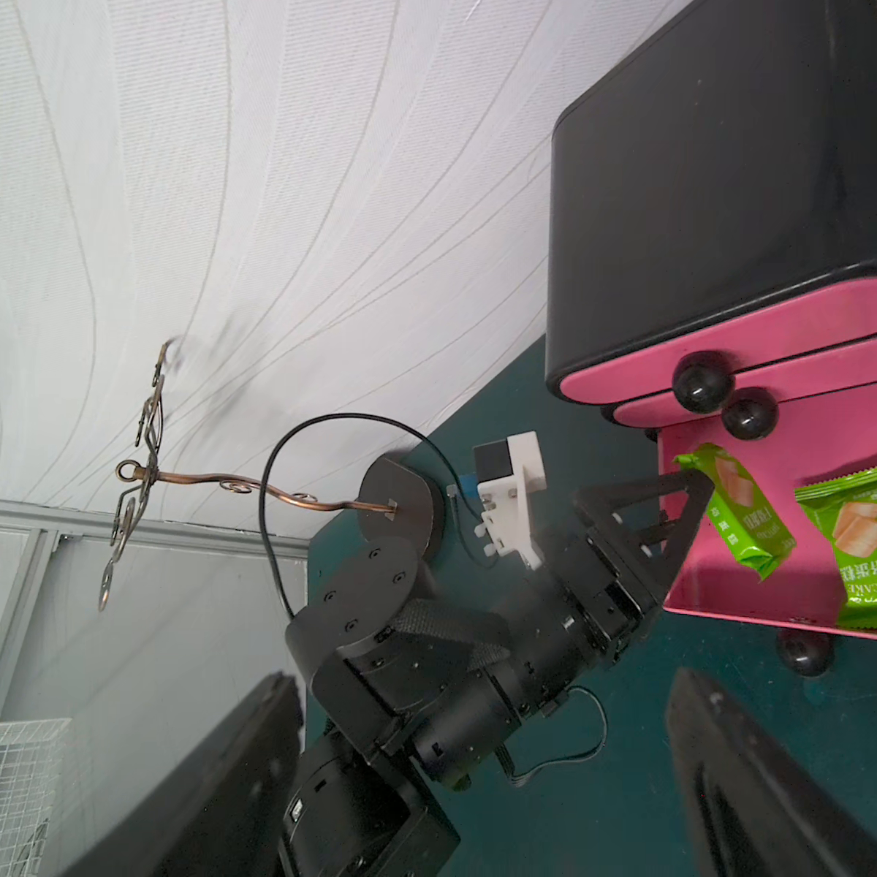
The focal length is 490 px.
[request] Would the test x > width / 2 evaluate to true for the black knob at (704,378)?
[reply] Yes.
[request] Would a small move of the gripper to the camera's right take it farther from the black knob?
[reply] No.
